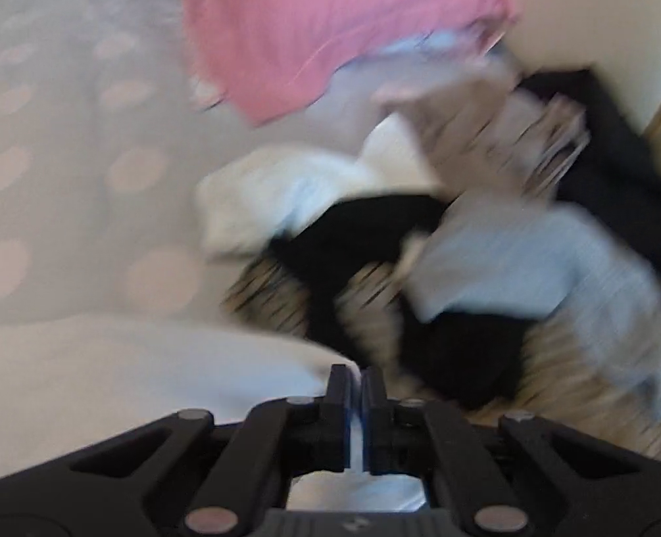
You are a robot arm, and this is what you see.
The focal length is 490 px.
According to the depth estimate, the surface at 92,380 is 36.2cm from the camera.
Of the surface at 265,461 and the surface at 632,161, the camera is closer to the surface at 265,461.
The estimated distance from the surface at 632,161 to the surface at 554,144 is 9.5cm.
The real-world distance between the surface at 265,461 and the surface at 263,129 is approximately 52.2cm.
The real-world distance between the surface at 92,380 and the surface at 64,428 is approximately 4.8cm.
